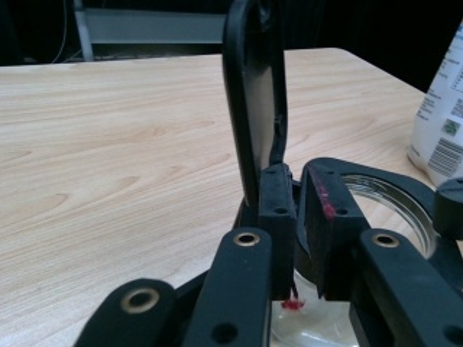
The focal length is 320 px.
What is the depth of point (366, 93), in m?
0.465
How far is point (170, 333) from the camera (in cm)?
5.3
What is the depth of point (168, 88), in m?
0.374
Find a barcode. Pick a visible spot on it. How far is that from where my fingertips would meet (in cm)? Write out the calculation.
Where the fingertips would meet: pixel (293, 194), depth: about 11.4 cm
Barcode: pixel (447, 155), depth: about 29.2 cm
Ahead = object depth - fingertip depth = 29.2 - 11.4 = 17.8 cm
Right of the fingertips: about 16.0 cm
Down from the fingertips: about -2.5 cm
Total distance = sqrt(ahead^2 + right^2 + down^2) = sqrt(17.8^2 + 16.0^2 + (-2.5)^2) = 24.1 cm
